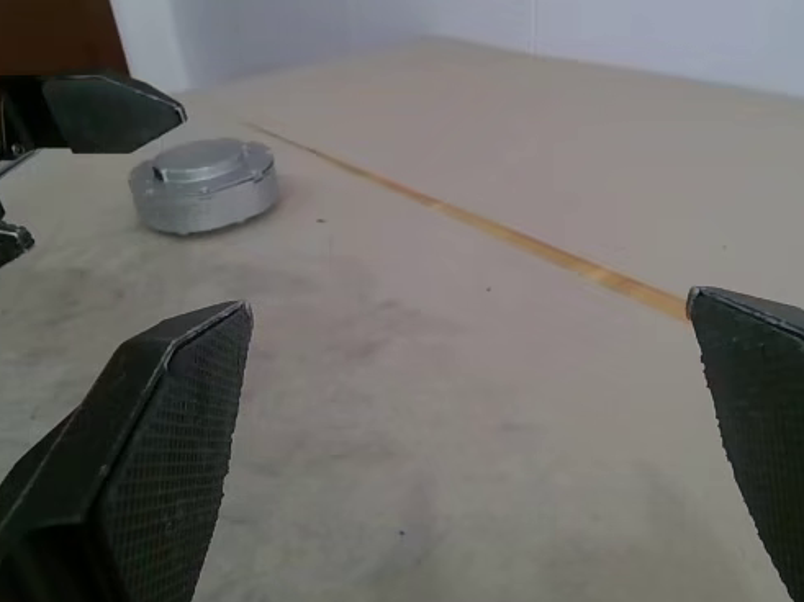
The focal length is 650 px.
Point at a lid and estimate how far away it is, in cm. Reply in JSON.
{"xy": [205, 184], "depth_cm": 37.5}
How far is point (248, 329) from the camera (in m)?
0.103
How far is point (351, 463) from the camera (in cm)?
20.9
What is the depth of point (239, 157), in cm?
39.3
